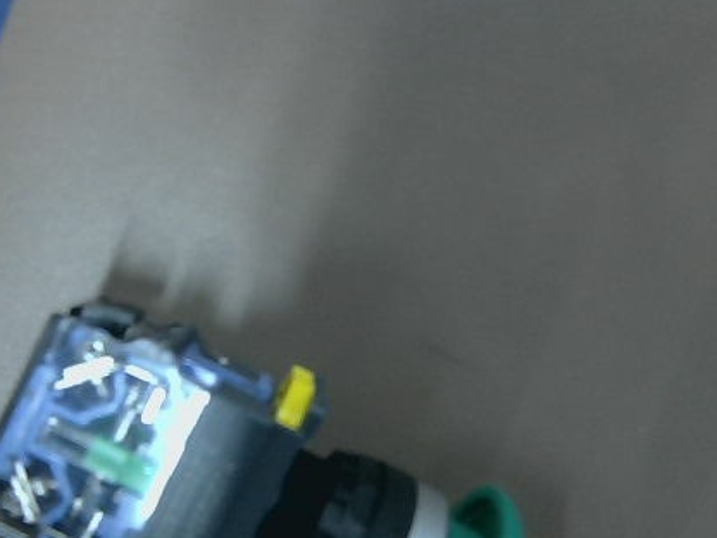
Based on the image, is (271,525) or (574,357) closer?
(271,525)

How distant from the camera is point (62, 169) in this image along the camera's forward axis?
13.5 centimetres

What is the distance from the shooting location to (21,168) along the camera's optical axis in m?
0.134

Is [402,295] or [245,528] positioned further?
[402,295]

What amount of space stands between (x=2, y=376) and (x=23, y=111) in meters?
0.046

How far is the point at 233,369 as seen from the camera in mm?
128

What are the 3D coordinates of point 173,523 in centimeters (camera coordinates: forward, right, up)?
(11.1, -2.6, -3.6)

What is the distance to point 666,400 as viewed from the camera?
0.152 meters

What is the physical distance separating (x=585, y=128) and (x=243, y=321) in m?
0.070

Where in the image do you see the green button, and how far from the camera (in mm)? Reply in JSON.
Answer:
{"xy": [255, 523], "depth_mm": 113}

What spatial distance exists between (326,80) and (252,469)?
6.8cm

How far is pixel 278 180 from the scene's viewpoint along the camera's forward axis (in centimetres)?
14.0

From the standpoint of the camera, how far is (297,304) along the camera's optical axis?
5.58 inches

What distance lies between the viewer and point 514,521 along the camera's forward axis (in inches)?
4.86

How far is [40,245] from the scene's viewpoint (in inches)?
5.33

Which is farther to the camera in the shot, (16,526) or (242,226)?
(242,226)

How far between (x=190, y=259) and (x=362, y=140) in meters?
0.037

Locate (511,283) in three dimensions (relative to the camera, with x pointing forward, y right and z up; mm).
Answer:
(146, 27, -3)
